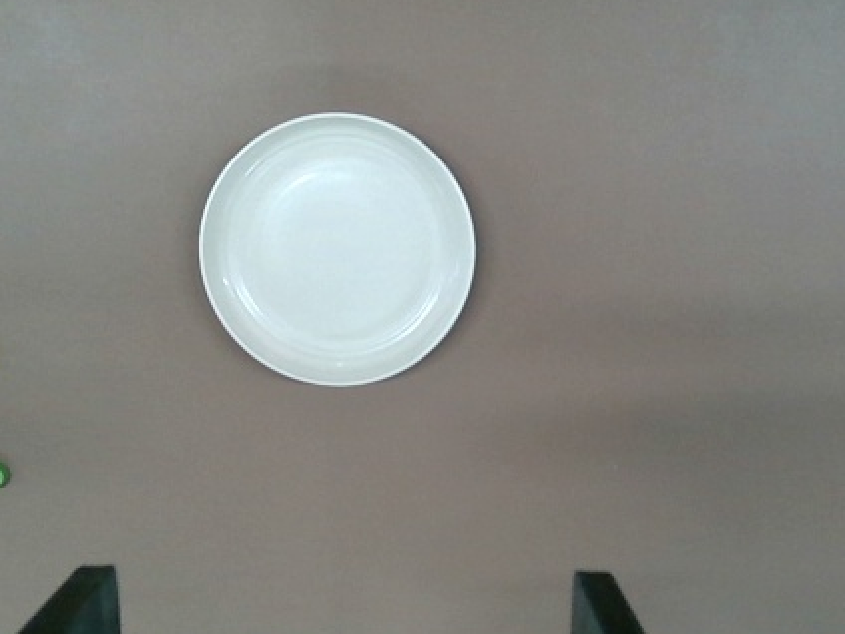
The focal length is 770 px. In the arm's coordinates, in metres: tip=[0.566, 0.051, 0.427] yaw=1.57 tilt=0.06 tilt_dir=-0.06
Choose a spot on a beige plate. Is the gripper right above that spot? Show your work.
Beige plate: pixel (339, 250)
Spot straight below the gripper: (385, 289)
Offset right in the image ≈ -0.033 m
Offset up in the image ≈ 0.031 m
Image right, in the arm's axes = (cos(yaw), sin(yaw)) = (cos(1.57), sin(1.57)) = (0.001, 1.000)
Image up, in the arm's axes = (-sin(yaw), cos(yaw)) = (-1.000, 0.001)
Move = offset right × image right + offset up × image up = -0.033 × (0.001, 1.000) + 0.031 × (-1.000, 0.001) = (-0.031, -0.033) m
Target = tip + move = (0.566, 0.051) + (-0.031, -0.033) = (0.535, 0.018) m
Length of the move = √((-0.031)² + (-0.033)²) = 0.045 m
Lined up (within 0.02 m)? 0.045 ≥ 0.02, so no
